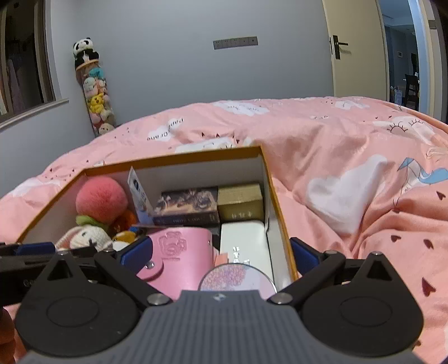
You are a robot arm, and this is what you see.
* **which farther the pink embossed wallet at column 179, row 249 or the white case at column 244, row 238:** the white case
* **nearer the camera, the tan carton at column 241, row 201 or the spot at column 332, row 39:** the tan carton at column 241, row 201
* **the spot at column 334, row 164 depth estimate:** 30 centimeters
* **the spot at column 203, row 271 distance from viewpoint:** 19 centimeters
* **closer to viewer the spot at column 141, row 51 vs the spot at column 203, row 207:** the spot at column 203, row 207
